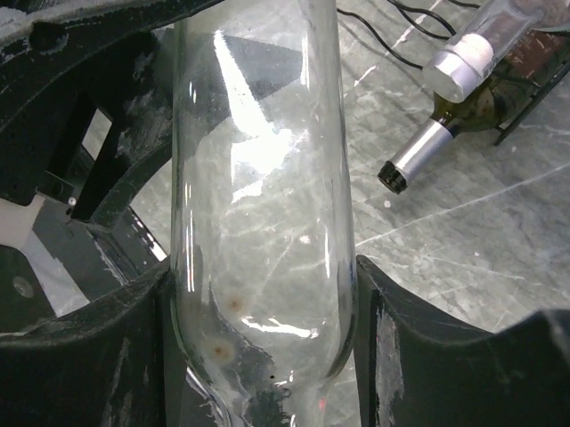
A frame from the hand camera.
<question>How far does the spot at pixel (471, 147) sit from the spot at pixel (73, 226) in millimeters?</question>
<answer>478</answer>
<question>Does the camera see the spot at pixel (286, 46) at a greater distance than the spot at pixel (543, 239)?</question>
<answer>Nope</answer>
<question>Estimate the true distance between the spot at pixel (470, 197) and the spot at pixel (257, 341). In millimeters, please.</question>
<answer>335</answer>
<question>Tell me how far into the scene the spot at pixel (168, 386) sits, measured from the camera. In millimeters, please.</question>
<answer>103</answer>
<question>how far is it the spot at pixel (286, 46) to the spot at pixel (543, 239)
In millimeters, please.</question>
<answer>347</answer>
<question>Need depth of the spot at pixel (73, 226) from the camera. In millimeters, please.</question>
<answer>496</answer>
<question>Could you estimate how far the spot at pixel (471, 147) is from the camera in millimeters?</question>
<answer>379</answer>
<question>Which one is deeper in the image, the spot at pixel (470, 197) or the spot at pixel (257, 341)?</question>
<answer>spot at pixel (470, 197)</answer>
